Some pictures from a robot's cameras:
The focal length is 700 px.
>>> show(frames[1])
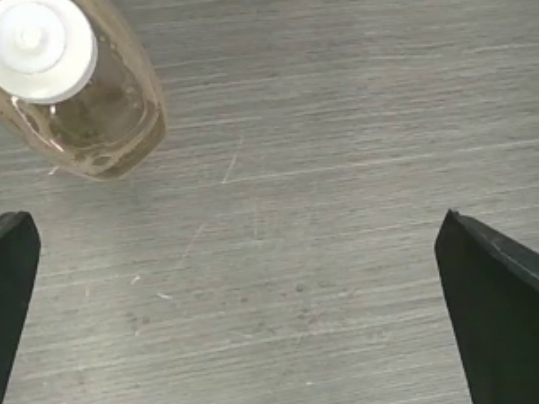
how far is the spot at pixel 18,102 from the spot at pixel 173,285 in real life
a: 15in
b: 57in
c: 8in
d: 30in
c
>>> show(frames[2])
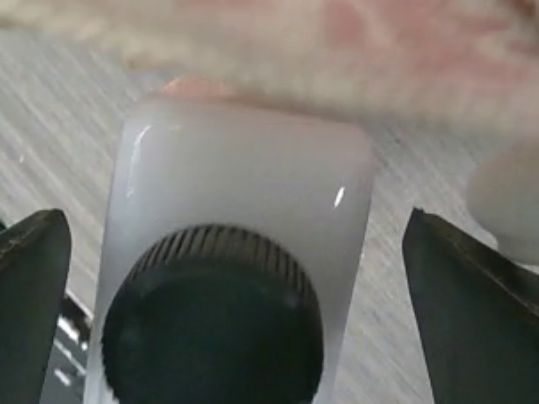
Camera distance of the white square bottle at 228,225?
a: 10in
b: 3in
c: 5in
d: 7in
c
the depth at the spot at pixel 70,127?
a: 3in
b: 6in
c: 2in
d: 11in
d
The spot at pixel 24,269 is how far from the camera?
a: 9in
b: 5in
b
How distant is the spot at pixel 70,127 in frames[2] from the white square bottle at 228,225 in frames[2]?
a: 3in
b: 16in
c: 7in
c
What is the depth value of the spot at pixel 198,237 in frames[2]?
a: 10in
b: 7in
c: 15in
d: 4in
d
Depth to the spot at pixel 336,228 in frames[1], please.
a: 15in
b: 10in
a
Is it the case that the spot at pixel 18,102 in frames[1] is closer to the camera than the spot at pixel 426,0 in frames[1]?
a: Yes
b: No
a
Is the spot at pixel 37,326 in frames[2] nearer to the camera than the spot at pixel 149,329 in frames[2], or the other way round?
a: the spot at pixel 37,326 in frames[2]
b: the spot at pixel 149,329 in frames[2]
b
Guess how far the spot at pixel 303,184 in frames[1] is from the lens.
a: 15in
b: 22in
a
